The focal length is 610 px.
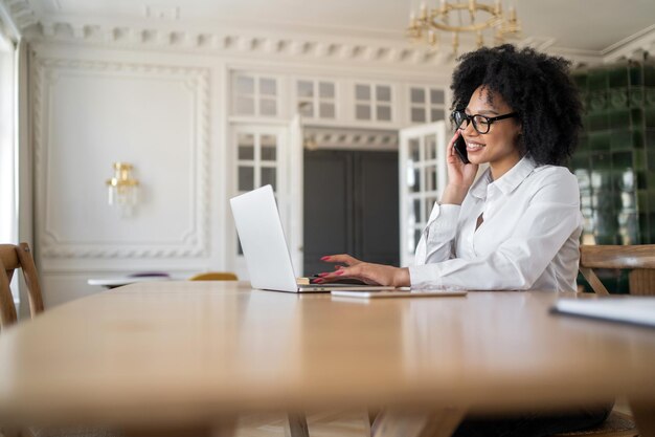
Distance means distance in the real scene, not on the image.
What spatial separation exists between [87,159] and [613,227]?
491cm

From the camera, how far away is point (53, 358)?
0.39 metres

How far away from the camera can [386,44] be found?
5703 mm

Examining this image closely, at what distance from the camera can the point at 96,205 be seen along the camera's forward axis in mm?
5230

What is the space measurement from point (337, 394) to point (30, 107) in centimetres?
549

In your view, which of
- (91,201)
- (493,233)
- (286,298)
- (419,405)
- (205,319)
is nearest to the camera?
(419,405)

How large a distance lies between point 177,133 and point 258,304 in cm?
476

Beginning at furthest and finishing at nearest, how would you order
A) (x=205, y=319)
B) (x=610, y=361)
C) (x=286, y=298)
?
(x=286, y=298), (x=205, y=319), (x=610, y=361)

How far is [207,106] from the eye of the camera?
5469 millimetres

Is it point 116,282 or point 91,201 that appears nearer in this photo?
point 116,282

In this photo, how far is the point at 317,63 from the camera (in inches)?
225

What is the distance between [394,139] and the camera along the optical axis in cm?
927

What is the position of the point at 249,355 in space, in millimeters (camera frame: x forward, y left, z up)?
(416, 53, -94)

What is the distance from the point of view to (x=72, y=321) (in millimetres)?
643

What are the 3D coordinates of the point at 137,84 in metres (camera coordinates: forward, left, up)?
(5.41, 1.69, 1.19)

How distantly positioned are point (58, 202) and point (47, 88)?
1.00m

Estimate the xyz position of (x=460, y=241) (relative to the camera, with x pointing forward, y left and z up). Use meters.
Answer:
(1.77, -0.39, -0.07)

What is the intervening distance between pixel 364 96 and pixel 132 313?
5290 mm

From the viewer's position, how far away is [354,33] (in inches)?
218

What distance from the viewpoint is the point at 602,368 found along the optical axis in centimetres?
37

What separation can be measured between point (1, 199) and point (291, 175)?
2388mm

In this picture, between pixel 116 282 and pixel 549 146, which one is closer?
pixel 549 146
